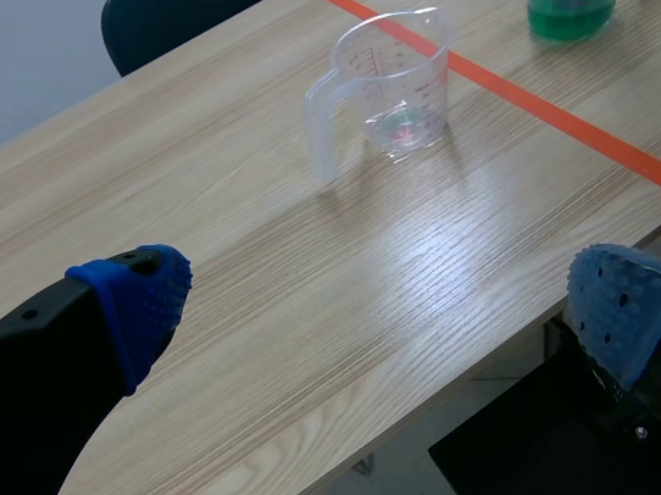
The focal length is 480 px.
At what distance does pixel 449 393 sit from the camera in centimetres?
28.8

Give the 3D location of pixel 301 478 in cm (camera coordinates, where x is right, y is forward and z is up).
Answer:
(-1.6, 27.7, -13.4)

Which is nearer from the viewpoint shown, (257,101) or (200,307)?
(200,307)

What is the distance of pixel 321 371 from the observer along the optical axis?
313 mm

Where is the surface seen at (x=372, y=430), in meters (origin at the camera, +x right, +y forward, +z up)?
(0.025, 0.281, -0.108)

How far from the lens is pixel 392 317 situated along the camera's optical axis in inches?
12.70

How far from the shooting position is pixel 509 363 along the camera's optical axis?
39.30 inches

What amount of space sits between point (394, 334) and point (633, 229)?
0.173 meters

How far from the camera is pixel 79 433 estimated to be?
80mm

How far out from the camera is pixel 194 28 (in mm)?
682

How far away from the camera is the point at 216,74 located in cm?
58.4

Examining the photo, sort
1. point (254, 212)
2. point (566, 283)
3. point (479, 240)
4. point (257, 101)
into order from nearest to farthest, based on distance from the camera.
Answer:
point (566, 283) → point (479, 240) → point (254, 212) → point (257, 101)

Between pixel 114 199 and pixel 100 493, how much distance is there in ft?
0.932

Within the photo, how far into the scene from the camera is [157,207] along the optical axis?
1.511 ft

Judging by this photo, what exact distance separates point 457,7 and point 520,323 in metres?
0.394

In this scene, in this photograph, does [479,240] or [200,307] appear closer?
[479,240]

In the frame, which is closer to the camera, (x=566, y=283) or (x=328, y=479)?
(x=328, y=479)

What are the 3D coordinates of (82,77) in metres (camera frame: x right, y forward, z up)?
(-0.481, 0.933, 0.331)

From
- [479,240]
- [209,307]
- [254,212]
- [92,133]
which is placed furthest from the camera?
[92,133]

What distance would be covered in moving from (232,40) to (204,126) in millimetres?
172

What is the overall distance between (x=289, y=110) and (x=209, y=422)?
0.319 metres

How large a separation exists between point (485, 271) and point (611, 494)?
0.861 feet

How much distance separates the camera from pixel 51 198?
51.9 cm
